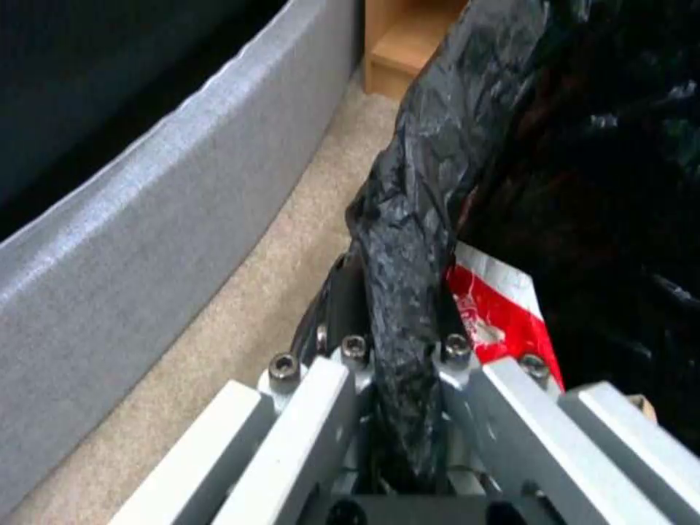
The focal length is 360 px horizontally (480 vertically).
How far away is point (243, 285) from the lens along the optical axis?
1.620 feet

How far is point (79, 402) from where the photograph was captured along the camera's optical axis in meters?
0.369

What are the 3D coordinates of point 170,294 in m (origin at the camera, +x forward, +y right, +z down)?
(0.418, -0.212, 0.029)

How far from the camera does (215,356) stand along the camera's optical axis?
1.460 feet

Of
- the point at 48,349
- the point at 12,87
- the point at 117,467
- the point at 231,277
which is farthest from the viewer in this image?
the point at 231,277

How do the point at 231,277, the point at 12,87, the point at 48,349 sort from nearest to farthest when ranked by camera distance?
the point at 12,87 < the point at 48,349 < the point at 231,277

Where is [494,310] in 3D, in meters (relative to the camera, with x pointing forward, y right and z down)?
(0.243, 0.099, 0.025)

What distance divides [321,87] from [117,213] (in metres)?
0.357

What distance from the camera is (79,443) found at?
1.288 ft

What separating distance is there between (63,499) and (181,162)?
0.964 feet

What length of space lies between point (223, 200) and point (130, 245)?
0.378 ft

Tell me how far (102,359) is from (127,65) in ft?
0.747

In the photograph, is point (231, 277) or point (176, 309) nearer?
point (176, 309)

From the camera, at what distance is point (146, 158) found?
0.354 metres

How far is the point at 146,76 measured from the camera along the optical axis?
355mm

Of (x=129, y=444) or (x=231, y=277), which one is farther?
(x=231, y=277)

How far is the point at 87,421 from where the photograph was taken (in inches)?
15.23

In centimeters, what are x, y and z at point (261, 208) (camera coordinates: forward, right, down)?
(50.8, -12.6, -5.7)

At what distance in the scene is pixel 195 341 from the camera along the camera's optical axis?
0.454 meters

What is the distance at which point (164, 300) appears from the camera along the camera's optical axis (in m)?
0.412

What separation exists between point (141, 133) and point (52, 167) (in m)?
0.082

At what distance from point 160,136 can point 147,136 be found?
0.012 metres

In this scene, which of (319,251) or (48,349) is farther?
(319,251)
